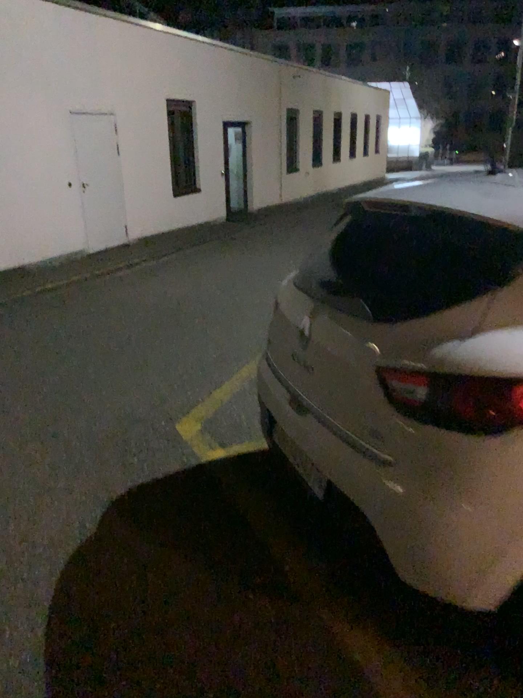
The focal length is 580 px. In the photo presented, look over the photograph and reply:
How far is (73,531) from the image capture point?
2.52 metres

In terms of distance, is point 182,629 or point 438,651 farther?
point 182,629

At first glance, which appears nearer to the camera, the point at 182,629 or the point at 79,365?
the point at 182,629

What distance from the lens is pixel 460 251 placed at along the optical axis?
1.64 meters

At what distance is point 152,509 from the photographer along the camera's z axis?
8.71ft

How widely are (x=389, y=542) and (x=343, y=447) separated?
0.31 metres

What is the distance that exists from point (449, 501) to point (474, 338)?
41cm

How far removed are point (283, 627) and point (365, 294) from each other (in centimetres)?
113

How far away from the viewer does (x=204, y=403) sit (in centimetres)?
378

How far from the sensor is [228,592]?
2117 millimetres

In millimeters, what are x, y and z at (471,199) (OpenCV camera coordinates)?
(677, -457, 1861)

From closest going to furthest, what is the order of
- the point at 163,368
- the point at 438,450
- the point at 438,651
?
1. the point at 438,450
2. the point at 438,651
3. the point at 163,368

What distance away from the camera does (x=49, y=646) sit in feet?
6.23

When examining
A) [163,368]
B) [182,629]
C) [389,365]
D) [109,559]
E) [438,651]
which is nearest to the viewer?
[389,365]

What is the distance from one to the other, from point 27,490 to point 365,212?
2.08m

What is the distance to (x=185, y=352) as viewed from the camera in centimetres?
486

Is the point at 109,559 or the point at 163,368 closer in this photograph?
the point at 109,559

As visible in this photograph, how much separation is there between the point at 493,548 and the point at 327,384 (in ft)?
2.25

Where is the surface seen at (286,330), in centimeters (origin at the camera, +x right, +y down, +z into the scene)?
(10, -4, 227)

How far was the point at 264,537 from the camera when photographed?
2416 millimetres

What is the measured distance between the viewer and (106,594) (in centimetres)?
213

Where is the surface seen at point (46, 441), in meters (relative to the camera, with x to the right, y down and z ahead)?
(-1.25, 0.58, 3.37)

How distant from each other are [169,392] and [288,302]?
1993mm
